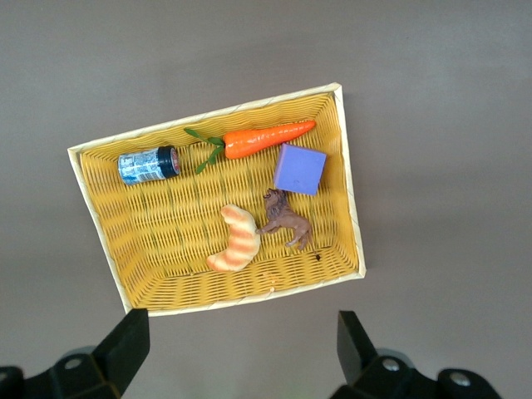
[request] Still short of the yellow basket at (349, 209) after the jaws advance 0.16 meters straight ahead? Return a boolean.
[reply] True
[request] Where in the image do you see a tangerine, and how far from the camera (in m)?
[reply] I can't answer that: there isn't a tangerine in the photo.
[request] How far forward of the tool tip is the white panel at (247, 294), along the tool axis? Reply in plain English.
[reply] I can't answer that: there isn't a white panel in the photo.
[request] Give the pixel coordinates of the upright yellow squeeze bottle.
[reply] I don't see an upright yellow squeeze bottle.
